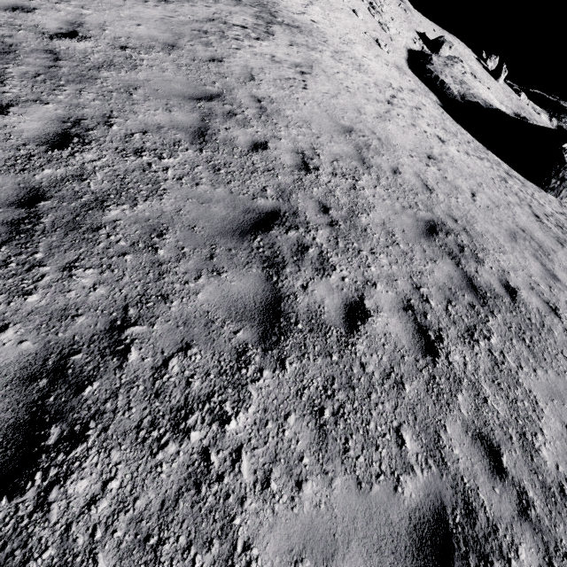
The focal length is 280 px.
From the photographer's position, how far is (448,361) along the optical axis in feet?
12.0

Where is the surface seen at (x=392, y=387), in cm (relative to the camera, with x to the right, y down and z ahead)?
(119, 114, 311)

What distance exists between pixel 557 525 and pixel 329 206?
15.9 ft

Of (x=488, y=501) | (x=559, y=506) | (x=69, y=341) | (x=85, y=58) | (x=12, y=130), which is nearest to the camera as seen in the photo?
(x=69, y=341)

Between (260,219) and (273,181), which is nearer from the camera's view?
(260,219)

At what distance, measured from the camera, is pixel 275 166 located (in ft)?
18.2

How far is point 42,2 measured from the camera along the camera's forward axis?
6395 millimetres

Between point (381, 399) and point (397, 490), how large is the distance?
781 millimetres

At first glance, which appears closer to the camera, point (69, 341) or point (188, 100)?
point (69, 341)

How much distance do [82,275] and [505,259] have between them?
8.24 meters

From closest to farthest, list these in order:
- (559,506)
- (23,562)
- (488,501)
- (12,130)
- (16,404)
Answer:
(23,562) < (16,404) < (488,501) < (559,506) < (12,130)

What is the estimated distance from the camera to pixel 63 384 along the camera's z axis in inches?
85.5

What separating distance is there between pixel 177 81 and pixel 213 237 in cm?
497

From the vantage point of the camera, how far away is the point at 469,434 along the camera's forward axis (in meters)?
3.05

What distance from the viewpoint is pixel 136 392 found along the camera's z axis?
90.0 inches

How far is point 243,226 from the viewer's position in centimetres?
410

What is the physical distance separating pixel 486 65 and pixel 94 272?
9877 centimetres

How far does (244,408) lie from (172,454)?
63 centimetres

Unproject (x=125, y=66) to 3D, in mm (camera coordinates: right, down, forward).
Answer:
(-3375, -4623, 6051)

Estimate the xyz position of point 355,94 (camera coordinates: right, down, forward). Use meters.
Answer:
(2.88, -7.54, 11.30)

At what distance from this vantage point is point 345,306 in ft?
12.1

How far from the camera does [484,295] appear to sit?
5156 mm
